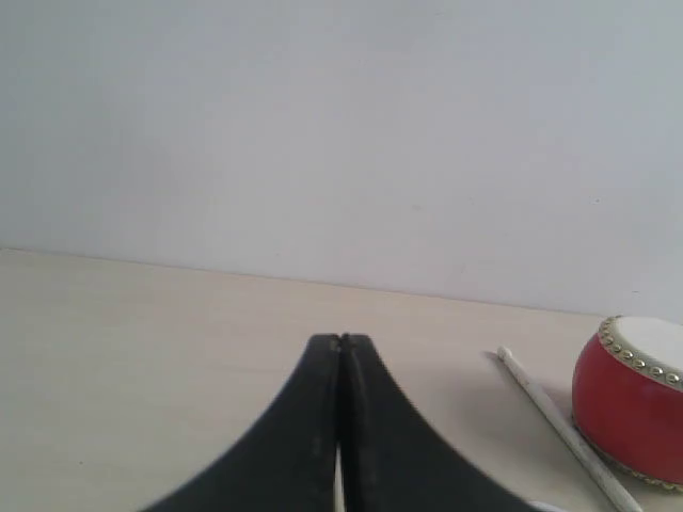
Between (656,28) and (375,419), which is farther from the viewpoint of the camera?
(656,28)

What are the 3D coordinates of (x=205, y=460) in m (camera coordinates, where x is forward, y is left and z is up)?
(0.389, 0.098, -0.167)

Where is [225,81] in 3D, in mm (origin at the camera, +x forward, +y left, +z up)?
(622, 134, 178)

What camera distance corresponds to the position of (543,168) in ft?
2.202

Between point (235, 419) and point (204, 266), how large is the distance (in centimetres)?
30.9

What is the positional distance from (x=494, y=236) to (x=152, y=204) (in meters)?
0.450

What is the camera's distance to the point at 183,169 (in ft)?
2.160

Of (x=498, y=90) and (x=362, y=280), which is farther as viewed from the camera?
(x=362, y=280)

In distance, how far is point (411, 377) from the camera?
0.529 meters

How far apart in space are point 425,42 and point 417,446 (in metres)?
0.599

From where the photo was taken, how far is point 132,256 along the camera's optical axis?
2.295ft

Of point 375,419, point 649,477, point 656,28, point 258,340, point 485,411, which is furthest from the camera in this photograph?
point 656,28

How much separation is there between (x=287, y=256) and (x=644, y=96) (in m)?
0.484

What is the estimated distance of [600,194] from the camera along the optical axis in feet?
2.251

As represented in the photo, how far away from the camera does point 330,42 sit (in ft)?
1.997

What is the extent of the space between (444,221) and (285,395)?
2.050 ft

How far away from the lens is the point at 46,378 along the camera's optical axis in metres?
0.451

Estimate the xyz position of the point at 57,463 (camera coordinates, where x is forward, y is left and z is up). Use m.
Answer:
(0.368, 0.196, -0.161)

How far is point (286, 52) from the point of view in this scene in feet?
2.007

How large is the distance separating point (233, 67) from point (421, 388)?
413 millimetres

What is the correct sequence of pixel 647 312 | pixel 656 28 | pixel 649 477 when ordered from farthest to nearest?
1. pixel 647 312
2. pixel 656 28
3. pixel 649 477

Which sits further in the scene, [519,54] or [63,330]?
[519,54]

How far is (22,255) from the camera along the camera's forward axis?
0.666m
